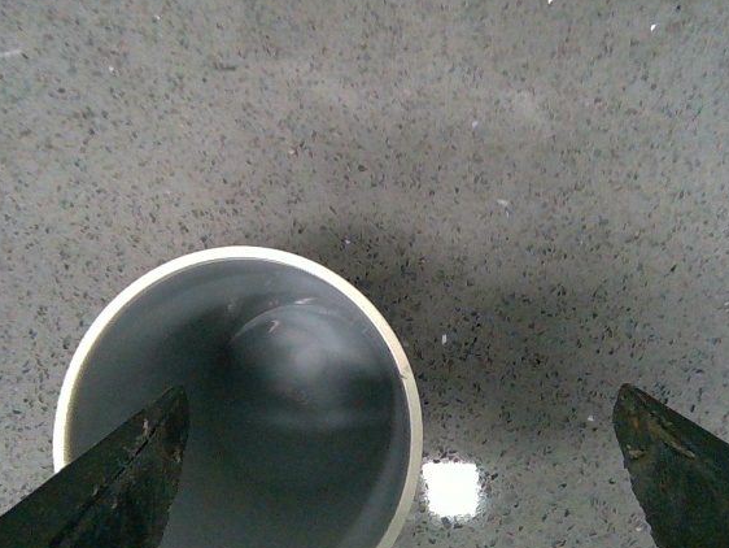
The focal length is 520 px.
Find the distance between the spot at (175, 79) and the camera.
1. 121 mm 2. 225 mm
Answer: 2
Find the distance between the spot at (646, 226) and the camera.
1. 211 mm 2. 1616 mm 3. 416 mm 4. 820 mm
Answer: 1
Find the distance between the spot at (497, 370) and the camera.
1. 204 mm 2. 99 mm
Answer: 1
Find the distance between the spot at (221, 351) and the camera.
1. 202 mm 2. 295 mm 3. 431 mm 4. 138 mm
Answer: 1
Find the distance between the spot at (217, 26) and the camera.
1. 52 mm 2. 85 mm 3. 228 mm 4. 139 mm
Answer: 3
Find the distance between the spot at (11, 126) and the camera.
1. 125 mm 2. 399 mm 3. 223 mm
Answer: 3
